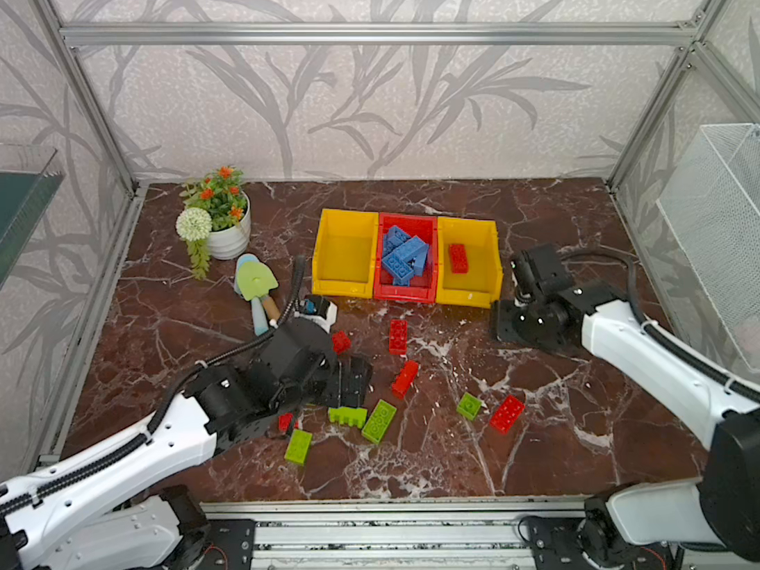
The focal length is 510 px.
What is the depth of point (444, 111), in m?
1.126
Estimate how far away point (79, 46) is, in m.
0.971
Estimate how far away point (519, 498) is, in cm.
80.7
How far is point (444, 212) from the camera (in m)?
1.180
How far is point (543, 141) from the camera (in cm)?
119.3
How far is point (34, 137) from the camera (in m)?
0.922
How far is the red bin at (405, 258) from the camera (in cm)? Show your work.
Edge pixels: (405, 213), (405, 303)
Actual size ≈ 18.8 cm
Size in the image = 303 − 213 = 90 px
Distance from the camera = focal length × actual size ÷ size in the image = 510 × 18.8 ÷ 90 = 106.5 cm
